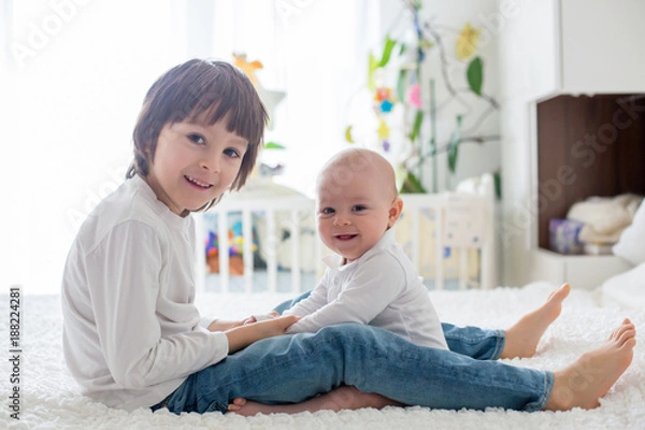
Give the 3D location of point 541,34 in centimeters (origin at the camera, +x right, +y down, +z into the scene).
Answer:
(78, -65, 226)

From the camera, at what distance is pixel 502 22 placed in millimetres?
2771

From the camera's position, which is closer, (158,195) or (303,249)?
(158,195)

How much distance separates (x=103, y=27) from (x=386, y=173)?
66.3 inches

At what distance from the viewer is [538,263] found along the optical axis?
2357 millimetres

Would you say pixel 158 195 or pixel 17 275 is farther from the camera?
pixel 17 275

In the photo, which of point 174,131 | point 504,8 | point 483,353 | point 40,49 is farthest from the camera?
point 504,8

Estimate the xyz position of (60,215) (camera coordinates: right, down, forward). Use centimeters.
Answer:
(-100, 0, 241)

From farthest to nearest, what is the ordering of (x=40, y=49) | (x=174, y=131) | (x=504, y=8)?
(x=504, y=8) → (x=40, y=49) → (x=174, y=131)

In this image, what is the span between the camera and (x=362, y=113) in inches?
113

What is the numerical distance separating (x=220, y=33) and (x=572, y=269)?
1.67 metres

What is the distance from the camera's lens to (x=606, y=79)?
2123 mm

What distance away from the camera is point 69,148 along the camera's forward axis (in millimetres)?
2371

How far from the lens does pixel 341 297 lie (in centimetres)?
104

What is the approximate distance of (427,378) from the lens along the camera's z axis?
0.93 m

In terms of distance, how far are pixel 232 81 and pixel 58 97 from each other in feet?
5.26

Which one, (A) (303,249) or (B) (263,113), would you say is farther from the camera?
(A) (303,249)

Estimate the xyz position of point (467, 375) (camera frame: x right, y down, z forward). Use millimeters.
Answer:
(215, 239, 937)

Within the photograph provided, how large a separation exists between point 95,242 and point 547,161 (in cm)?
193

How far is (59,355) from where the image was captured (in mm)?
1227

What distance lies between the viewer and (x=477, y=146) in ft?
9.65

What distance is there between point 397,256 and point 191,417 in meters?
0.43

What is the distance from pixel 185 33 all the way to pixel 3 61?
2.28 feet
